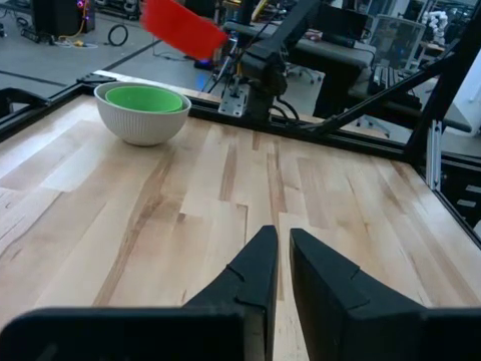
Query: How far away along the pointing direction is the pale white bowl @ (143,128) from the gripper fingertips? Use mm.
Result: about 387 mm
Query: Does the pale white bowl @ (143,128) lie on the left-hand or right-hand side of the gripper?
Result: left
